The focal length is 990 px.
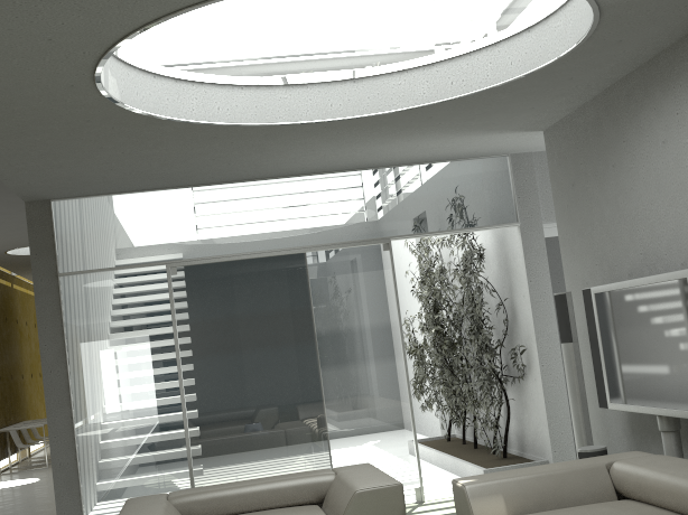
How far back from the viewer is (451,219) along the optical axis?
813cm

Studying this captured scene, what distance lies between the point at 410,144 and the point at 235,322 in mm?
1940

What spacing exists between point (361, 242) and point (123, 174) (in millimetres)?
1970

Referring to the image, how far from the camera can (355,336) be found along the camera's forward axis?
788 centimetres

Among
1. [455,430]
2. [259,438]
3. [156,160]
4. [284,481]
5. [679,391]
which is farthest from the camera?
[455,430]

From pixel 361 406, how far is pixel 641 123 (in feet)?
10.6

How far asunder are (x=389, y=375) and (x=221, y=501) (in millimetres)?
2494

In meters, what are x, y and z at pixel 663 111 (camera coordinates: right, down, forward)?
(1.80, -0.82, 5.56)

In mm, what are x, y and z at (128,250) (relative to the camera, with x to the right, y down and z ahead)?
(-1675, -56, 7739)

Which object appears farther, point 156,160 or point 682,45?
point 156,160

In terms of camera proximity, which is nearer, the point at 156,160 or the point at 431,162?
the point at 156,160

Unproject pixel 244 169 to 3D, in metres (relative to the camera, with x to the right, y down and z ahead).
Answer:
(-0.74, -0.66, 7.47)

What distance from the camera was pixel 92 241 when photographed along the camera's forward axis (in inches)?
303

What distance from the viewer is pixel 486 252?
30.2 feet

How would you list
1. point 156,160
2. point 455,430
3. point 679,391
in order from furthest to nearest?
point 455,430 → point 156,160 → point 679,391

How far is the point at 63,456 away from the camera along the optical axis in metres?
7.51

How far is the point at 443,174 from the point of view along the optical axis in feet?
26.8

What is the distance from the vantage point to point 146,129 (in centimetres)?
582

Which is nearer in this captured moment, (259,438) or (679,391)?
(679,391)

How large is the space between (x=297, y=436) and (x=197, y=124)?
291cm

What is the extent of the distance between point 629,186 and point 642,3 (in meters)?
1.71

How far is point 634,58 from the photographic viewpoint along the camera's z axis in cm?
561

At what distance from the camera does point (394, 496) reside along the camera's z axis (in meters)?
5.08
